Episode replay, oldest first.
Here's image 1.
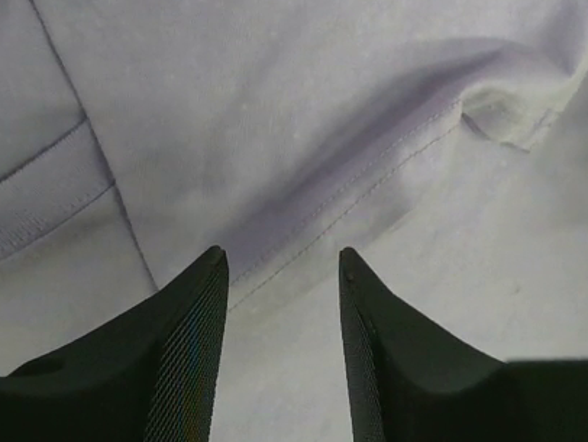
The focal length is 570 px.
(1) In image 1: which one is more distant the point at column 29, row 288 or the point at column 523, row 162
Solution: The point at column 523, row 162
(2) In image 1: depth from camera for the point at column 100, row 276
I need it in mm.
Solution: ~173 mm
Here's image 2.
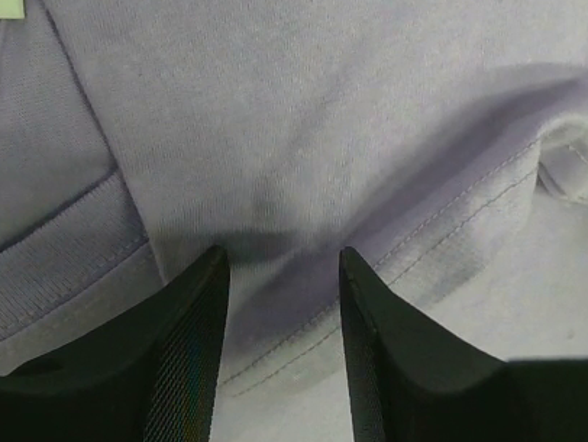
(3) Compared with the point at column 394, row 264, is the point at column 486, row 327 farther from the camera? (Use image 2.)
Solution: Yes
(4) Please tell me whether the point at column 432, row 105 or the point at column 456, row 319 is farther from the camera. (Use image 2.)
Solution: The point at column 456, row 319
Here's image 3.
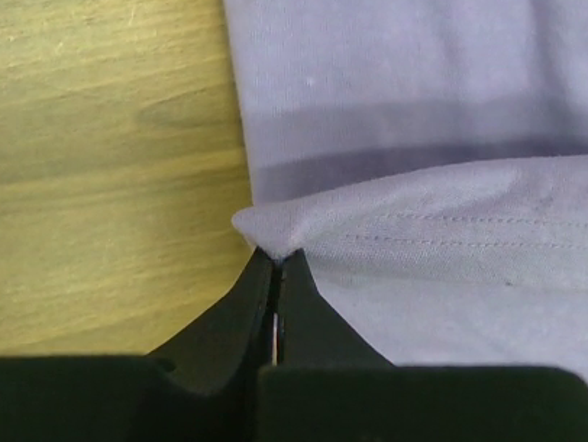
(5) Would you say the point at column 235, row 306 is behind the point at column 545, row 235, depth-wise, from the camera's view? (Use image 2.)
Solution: No
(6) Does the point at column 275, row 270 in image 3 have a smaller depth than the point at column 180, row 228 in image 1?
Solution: Yes
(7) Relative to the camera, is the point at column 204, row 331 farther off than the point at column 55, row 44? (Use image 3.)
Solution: No
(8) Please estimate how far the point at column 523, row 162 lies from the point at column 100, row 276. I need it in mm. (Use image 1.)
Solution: ~176 mm
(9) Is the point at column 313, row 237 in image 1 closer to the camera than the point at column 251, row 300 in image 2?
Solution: No
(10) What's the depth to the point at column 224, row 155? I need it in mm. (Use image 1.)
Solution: ~176 mm
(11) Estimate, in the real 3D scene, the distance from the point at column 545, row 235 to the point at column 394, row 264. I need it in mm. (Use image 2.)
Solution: ~81 mm
